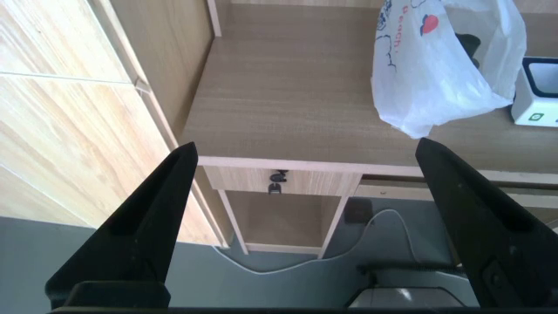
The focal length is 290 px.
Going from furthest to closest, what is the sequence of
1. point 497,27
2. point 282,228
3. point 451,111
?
point 282,228 → point 497,27 → point 451,111

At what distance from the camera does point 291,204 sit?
1.051 meters

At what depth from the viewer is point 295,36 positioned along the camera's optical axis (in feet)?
2.136

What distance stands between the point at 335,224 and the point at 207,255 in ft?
1.805

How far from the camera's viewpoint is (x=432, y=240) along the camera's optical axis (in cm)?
109.7

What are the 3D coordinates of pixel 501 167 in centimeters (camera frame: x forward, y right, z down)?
(45.6, 35.8, 0.5)

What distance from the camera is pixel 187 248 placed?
1098 mm

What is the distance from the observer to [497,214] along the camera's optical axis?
8.7 centimetres

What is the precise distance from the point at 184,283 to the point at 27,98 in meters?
0.783

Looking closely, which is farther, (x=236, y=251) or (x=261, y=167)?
(x=236, y=251)

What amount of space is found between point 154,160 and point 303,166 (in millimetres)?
298

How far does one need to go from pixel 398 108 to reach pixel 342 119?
0.345 feet

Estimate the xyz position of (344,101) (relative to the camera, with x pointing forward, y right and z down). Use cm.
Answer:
(53.5, 12.7, -11.5)

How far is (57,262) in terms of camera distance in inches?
43.61

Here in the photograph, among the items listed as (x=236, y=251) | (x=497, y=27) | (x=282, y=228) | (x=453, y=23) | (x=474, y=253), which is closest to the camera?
(x=474, y=253)

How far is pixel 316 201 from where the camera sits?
3.482ft

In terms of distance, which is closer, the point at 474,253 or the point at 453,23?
the point at 474,253

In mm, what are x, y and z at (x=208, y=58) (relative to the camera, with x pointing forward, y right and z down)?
(605, -140, -222)

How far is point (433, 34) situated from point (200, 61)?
0.430 metres

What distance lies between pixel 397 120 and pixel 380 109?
0.100ft

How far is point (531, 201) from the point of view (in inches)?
21.73

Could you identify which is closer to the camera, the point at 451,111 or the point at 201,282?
the point at 451,111

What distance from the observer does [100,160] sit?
1.940 feet
